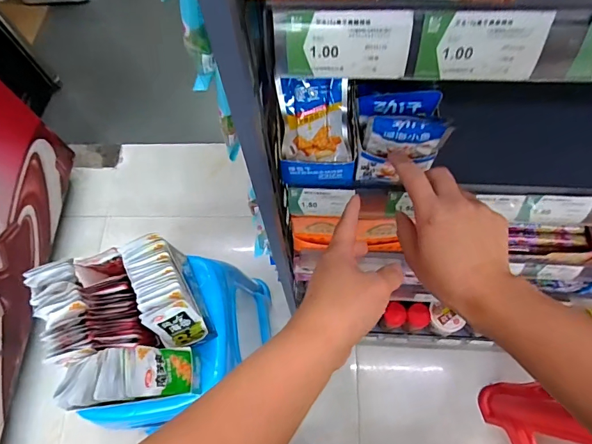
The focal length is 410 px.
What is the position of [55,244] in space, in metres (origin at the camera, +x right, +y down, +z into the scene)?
(-0.753, 0.071, 1.286)

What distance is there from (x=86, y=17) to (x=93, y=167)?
0.55m

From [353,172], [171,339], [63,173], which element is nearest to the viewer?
[353,172]

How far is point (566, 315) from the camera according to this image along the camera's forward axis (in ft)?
0.87

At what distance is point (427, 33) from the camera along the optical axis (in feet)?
0.78

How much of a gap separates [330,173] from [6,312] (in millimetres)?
1036

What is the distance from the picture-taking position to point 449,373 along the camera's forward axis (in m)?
1.14

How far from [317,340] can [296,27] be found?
0.19 m

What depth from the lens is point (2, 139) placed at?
102.1 centimetres

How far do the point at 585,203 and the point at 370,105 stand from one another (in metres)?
0.26

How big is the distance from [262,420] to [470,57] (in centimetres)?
24.2

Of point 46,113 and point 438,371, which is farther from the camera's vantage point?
point 46,113

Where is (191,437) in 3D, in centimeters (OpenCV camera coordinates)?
(-5.2, 10.7, 20.5)

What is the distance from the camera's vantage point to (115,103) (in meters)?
1.55

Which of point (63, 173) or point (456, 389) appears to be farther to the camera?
point (63, 173)

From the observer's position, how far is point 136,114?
5.111 ft

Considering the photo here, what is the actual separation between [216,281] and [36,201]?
697mm

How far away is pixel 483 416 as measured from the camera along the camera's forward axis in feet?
3.56

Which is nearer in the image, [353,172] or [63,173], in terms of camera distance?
[353,172]

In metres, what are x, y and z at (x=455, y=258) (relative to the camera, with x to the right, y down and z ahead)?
(0.122, 0.028, 0.315)

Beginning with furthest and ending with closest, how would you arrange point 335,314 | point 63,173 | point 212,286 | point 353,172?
point 63,173 > point 212,286 > point 353,172 > point 335,314

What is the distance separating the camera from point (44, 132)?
118.6 centimetres

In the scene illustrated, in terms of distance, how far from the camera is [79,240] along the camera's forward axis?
1318mm
